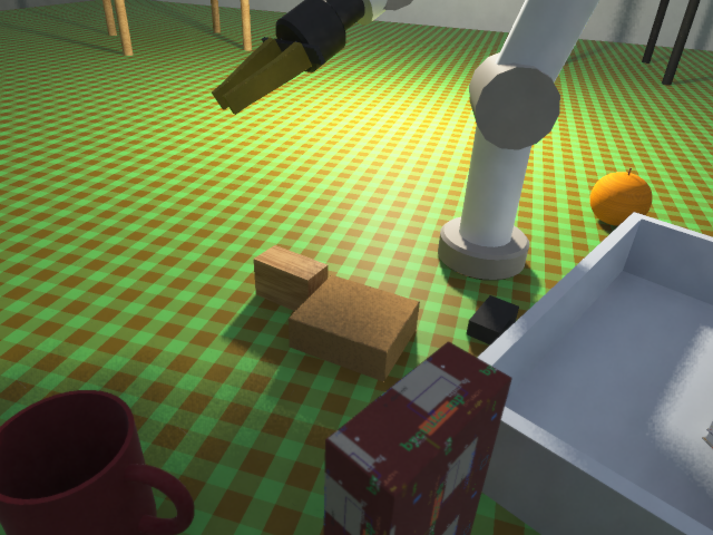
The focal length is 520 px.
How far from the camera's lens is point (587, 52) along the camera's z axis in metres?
2.038

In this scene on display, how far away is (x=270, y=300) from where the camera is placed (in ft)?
1.854

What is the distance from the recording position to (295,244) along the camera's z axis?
26.34 inches

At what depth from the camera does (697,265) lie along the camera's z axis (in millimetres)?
583

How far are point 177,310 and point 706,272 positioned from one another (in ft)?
1.899

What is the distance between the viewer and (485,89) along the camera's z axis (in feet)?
1.667

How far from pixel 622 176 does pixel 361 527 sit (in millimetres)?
665

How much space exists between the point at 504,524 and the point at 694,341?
31.5 cm

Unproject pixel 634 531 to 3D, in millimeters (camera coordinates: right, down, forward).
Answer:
(159, 151, 302)

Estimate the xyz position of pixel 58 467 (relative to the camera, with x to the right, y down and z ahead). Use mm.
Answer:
(-197, 132, 351)

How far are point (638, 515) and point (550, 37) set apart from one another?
16.04 inches

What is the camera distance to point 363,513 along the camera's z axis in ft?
0.700

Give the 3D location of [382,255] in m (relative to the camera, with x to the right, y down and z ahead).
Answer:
(0.033, -0.015, 0.655)

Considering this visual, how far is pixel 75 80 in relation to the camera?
1.314 metres

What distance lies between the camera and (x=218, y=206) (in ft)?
2.464

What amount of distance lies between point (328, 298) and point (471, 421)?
0.978ft

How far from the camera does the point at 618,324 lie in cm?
55.0
